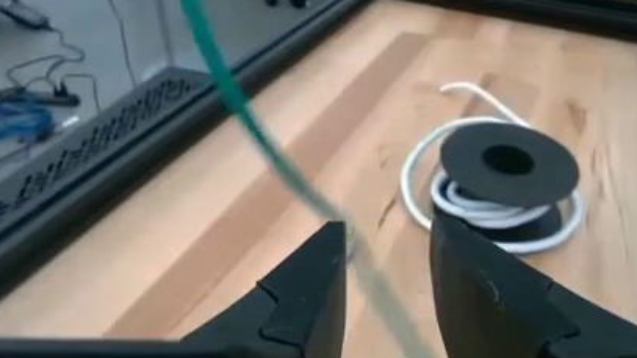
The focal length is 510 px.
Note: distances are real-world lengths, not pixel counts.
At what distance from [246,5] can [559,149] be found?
2.512 meters

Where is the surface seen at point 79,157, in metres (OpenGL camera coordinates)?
(-0.281, 0.027, -0.610)

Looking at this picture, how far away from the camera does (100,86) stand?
1884mm

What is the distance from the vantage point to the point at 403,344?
0.207m

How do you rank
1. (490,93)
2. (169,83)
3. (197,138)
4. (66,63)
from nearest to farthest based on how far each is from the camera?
(197,138) → (490,93) → (169,83) → (66,63)

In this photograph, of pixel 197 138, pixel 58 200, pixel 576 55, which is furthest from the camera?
pixel 576 55

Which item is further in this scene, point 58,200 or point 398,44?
point 398,44

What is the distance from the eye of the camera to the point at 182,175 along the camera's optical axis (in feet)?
0.960

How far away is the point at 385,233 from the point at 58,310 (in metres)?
0.150

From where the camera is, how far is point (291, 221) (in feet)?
0.865

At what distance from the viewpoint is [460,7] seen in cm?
49.3

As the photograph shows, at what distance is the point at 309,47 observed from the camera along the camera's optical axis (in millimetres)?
415

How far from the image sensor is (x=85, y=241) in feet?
0.834

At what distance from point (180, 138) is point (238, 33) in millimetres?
2088

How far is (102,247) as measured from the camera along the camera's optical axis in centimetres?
25.1

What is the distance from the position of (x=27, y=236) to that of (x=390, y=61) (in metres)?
0.284

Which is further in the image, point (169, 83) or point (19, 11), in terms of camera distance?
point (19, 11)

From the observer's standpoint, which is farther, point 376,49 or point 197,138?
point 376,49

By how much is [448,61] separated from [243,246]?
24.8cm

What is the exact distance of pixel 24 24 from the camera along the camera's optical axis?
231.4cm

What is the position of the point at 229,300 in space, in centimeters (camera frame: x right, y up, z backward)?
(-3.8, -5.3, -22.6)

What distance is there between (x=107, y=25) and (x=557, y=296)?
258.0 cm

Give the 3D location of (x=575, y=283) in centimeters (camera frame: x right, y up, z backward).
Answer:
(11.8, -4.8, -22.9)
